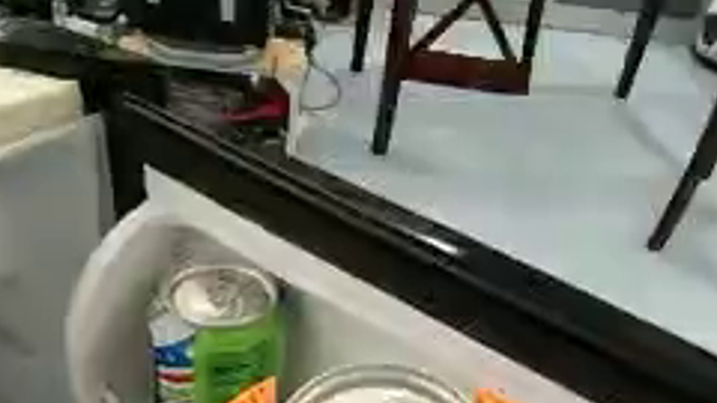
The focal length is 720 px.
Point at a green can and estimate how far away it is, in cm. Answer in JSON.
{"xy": [216, 314], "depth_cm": 32.8}
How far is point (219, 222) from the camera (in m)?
0.356
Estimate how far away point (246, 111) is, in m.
1.711
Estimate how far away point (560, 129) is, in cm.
259.7
